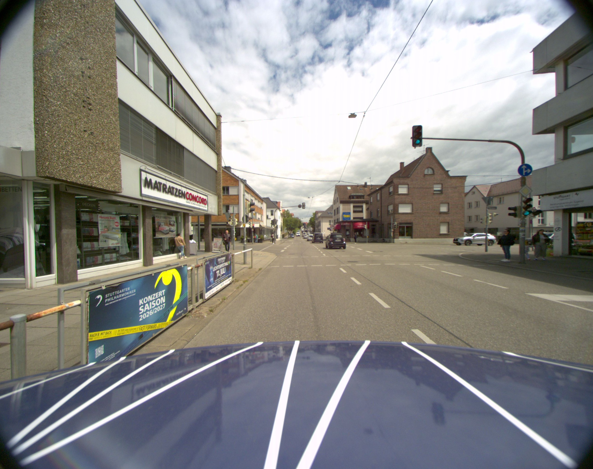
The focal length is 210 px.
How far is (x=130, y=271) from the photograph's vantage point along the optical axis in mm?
8656

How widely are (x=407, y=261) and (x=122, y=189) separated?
14001 mm

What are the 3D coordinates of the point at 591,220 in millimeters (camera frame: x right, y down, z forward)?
(42248, -2404, 29953)

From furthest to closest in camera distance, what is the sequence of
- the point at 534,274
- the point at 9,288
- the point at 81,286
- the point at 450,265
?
the point at 450,265, the point at 534,274, the point at 81,286, the point at 9,288

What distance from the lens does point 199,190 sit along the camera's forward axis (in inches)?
527

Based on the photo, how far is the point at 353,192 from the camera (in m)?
56.9

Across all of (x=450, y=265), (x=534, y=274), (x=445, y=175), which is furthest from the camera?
(x=445, y=175)

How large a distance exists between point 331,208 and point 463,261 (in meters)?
68.1

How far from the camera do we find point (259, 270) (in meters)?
9.56

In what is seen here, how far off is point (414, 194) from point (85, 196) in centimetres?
3547

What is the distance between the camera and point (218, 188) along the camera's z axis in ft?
53.9

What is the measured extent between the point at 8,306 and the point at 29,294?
0.91 m

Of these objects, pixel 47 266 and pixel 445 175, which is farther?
pixel 445 175

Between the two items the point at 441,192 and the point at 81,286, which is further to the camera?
the point at 441,192

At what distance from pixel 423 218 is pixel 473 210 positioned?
17.0m

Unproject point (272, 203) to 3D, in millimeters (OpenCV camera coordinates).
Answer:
(-7494, -9974, 62917)

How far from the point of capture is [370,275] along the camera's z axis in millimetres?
8107

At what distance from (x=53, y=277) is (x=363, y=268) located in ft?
35.3

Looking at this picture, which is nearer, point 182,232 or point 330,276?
point 330,276

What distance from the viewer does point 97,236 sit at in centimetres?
754

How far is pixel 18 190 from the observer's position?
17.5 ft

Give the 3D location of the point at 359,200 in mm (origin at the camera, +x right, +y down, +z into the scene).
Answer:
(15917, -9400, 53898)

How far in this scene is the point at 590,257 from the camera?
1123cm
